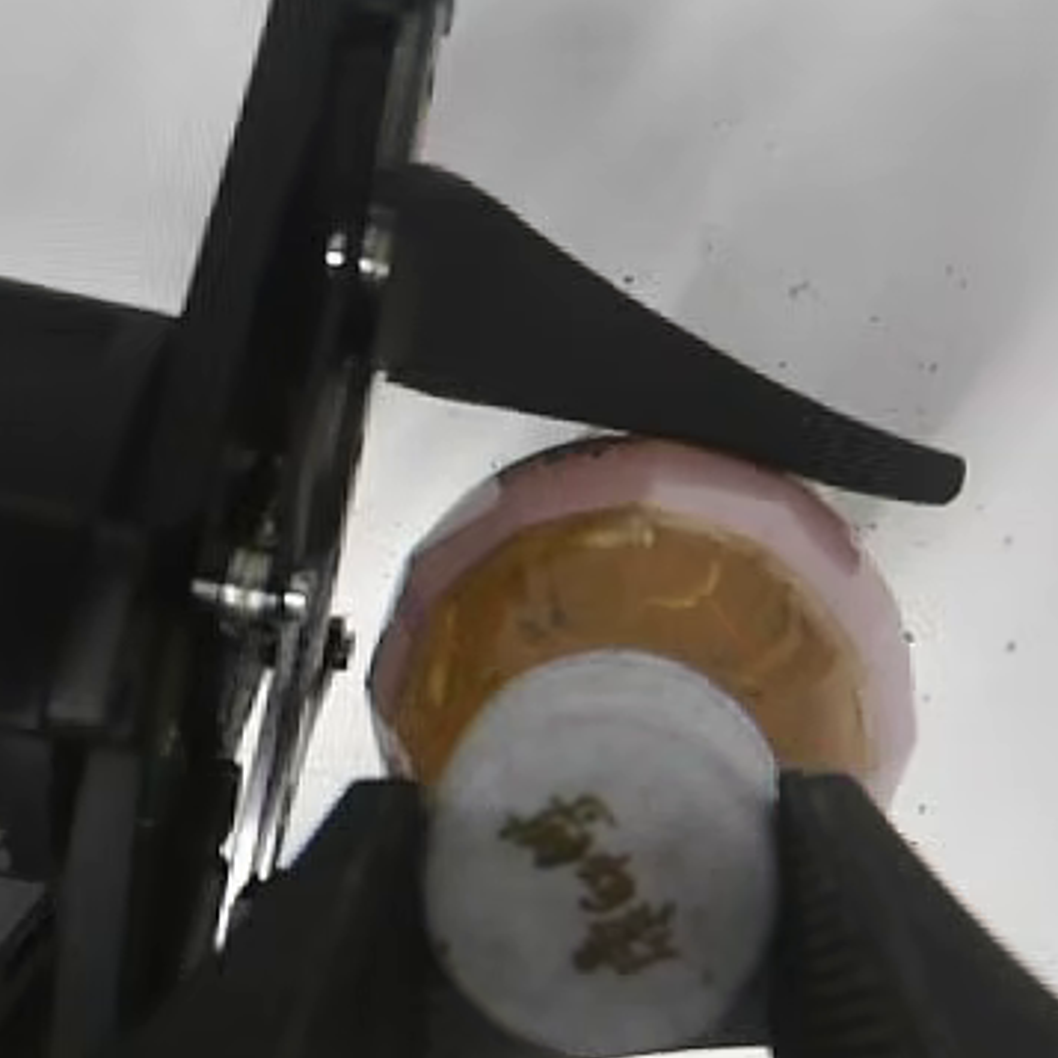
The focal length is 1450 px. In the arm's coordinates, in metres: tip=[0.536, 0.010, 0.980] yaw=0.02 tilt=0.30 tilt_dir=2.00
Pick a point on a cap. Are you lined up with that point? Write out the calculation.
Cap: at (603, 890)
Spot straight below the gripper: (606, 895)
Gap right in the image ≈ 0.001 m
Gap up in the image ≈ 0.005 m
Image right, in the arm's axes = (cos(yaw), sin(yaw)) = (cos(0.02), sin(0.02)) = (1.000, 0.020)
Image up, in the arm's axes = (-sin(yaw), cos(yaw)) = (-0.020, 1.000)
Move = gap right × image right + gap up × image up = 0.001 × (1.000, 0.020) + 0.005 × (-0.020, 1.000) = (0.001, 0.005) m
Target = tip + move = (0.536, 0.010) + (0.001, 0.005) = (0.537, 0.015) m
Distance to move = √(0.001² + 0.005²) = 0.005 m
Lined up (within 0.02 m)? 0.005 < 0.02, so yes
